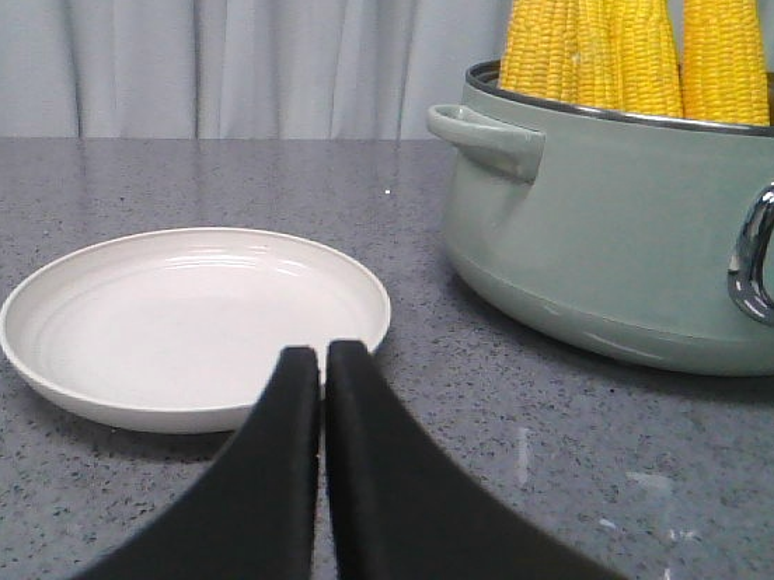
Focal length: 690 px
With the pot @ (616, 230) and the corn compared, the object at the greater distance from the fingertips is the corn.
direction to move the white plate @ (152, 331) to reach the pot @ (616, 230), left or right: right
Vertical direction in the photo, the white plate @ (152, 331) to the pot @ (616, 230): up.
